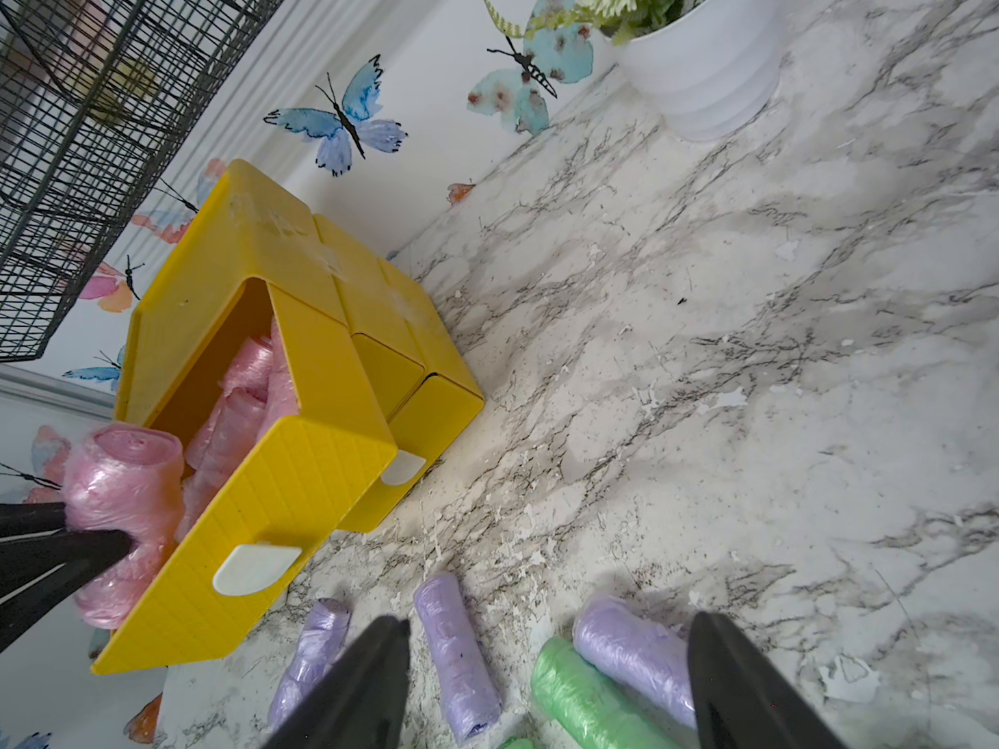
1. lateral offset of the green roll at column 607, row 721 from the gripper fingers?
right by 4.0 cm
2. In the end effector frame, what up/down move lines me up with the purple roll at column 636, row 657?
down by 16.1 cm
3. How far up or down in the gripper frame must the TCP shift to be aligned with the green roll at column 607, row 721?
down by 19.0 cm
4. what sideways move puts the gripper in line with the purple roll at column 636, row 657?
right by 5.6 cm
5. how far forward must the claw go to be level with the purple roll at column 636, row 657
roughly 10.8 cm
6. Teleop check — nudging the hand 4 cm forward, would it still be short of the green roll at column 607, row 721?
yes
